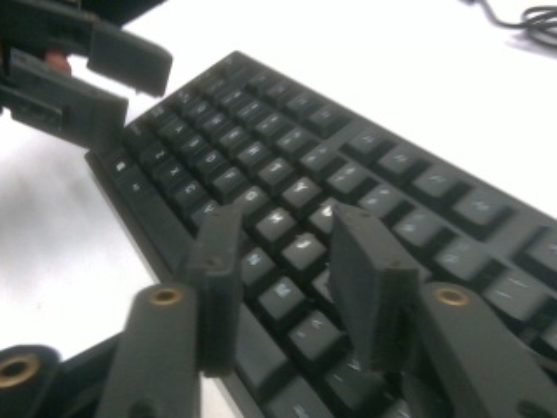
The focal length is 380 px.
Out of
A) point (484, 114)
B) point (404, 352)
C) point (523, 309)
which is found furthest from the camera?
point (484, 114)

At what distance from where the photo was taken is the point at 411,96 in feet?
0.74

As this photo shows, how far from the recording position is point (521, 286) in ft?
0.42

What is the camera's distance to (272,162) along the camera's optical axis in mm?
186

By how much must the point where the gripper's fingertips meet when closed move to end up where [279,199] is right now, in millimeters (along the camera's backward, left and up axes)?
(-63, 1, 11)

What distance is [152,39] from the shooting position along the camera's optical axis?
0.35m

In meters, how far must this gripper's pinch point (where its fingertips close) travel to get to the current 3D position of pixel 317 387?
0.06

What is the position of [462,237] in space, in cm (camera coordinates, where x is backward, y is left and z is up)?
(-14.2, -6.7, -1.0)

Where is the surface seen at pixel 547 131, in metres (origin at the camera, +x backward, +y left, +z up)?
(-0.191, -0.130, 0.038)

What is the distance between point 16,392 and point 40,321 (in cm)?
15.9

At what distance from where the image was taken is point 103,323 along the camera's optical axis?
176mm

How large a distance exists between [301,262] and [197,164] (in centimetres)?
8.4

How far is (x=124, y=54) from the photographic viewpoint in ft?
0.60

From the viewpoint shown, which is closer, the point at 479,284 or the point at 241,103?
the point at 479,284

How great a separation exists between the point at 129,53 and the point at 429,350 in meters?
0.18

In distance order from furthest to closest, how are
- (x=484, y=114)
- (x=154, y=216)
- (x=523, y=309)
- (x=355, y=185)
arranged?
(x=484, y=114), (x=154, y=216), (x=355, y=185), (x=523, y=309)

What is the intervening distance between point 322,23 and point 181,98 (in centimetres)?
13.4

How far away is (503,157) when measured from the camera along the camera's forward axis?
188 mm

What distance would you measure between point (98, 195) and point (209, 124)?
8.5 cm

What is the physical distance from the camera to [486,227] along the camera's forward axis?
0.14 meters

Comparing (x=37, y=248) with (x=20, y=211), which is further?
(x=20, y=211)

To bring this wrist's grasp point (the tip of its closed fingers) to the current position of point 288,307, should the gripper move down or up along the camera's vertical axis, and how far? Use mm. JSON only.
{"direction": "down", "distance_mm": 30}

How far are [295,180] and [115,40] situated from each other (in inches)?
4.38

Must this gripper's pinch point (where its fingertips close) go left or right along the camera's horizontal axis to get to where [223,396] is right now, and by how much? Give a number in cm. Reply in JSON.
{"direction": "left", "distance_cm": 2.3}

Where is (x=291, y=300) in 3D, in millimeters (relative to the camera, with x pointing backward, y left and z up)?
(-142, -5, -34)

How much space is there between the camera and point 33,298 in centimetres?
19.2
